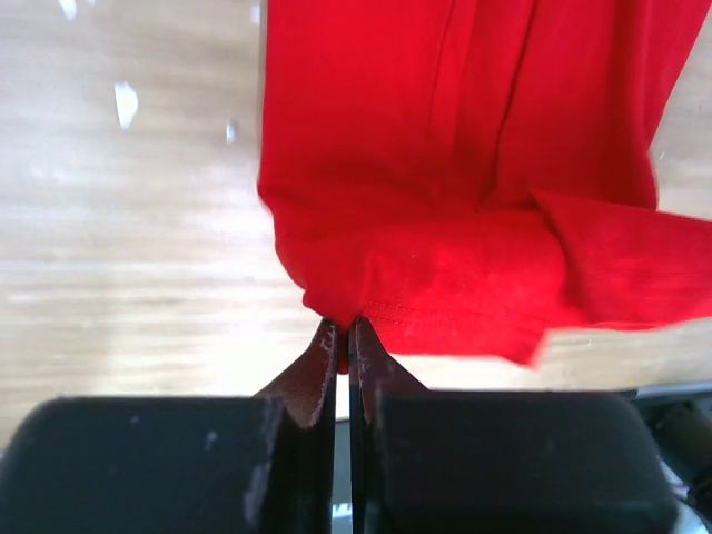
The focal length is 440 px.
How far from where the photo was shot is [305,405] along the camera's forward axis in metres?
0.07

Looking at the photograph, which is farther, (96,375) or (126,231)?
(96,375)

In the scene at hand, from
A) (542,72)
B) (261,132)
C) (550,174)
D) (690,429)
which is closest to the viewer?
(261,132)

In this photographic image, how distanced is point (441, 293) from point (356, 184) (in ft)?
0.32

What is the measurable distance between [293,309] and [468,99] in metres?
0.16

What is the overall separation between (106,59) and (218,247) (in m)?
0.10

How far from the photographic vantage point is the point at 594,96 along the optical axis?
249 millimetres

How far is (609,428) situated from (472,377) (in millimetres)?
340

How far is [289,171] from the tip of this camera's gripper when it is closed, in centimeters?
10.5

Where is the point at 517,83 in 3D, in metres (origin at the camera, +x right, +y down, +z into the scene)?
(0.087, -0.100, 0.234)

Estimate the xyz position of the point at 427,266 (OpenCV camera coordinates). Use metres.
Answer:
(0.024, -0.001, 0.150)

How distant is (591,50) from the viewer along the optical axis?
0.775ft

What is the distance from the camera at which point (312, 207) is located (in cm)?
22.8

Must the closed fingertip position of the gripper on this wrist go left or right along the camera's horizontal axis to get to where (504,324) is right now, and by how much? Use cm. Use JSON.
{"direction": "right", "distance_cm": 6.6}

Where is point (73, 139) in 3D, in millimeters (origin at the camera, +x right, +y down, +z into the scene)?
(-129, -59, 197)

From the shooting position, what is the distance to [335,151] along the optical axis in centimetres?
22.3

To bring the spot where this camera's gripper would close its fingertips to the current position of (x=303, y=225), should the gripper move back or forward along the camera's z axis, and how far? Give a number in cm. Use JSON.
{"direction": "forward", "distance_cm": 7.6}

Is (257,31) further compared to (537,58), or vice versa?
(537,58)

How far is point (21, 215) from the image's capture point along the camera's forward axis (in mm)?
208

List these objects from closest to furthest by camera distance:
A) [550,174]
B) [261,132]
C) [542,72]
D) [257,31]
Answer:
[257,31] < [261,132] < [542,72] < [550,174]

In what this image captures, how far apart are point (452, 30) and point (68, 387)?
296mm

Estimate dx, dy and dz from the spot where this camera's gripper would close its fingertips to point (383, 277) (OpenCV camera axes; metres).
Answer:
(0.012, -0.016, -0.007)

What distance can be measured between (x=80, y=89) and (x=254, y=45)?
3.06 inches

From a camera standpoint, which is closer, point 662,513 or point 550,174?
point 662,513

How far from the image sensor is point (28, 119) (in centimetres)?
18.9

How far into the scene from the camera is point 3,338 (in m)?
0.24

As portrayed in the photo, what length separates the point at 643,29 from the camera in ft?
0.75
